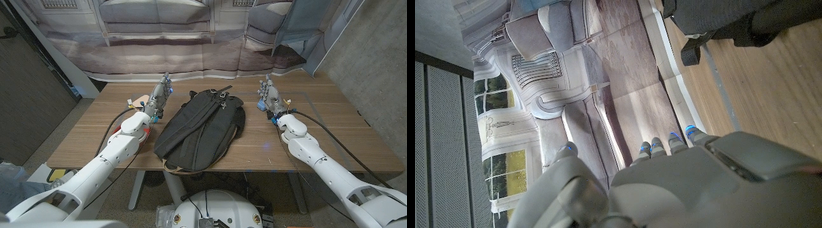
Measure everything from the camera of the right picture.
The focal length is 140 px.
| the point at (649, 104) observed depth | 44 centimetres |
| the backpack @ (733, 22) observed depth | 14 centimetres |
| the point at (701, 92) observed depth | 33 centimetres |
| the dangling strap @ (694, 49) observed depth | 20 centimetres |
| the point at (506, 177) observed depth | 55 centimetres |
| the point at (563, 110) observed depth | 52 centimetres |
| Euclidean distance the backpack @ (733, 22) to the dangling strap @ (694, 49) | 6 centimetres |
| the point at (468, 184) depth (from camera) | 108 centimetres |
